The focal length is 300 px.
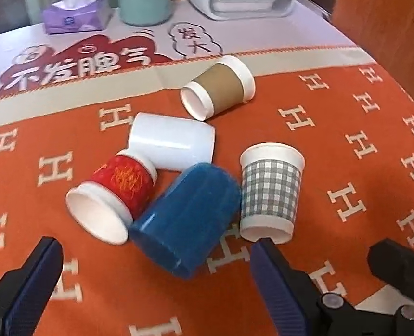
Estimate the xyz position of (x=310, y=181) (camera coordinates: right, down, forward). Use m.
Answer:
(0.138, 0.018, 0.375)

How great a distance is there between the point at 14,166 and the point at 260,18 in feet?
2.082

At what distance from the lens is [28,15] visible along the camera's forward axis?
24.28 inches

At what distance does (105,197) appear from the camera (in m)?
0.255

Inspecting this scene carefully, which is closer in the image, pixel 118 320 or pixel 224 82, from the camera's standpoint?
pixel 118 320

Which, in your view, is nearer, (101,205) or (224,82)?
(101,205)

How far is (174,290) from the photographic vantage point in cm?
27.6

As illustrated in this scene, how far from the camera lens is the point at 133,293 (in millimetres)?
269

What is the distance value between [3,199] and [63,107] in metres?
0.179

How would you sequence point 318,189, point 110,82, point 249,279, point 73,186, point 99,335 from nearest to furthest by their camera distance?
point 99,335
point 249,279
point 73,186
point 318,189
point 110,82

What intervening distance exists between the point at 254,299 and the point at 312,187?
16.6cm

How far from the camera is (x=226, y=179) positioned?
0.995ft

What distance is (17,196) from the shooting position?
0.314 m

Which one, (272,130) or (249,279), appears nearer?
(249,279)

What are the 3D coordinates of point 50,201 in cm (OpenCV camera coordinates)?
(-18.5, 4.2, 31.6)

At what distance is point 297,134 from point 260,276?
0.342 m

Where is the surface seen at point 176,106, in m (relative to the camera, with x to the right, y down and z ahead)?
(-0.045, -0.092, 0.433)

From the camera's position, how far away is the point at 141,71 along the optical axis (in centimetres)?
48.3

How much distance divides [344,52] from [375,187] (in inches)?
15.15

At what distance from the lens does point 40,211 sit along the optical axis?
1.005 feet

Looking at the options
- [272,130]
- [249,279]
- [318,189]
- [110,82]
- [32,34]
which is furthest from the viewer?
[32,34]

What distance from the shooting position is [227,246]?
1.020ft

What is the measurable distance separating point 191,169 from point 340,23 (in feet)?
8.111
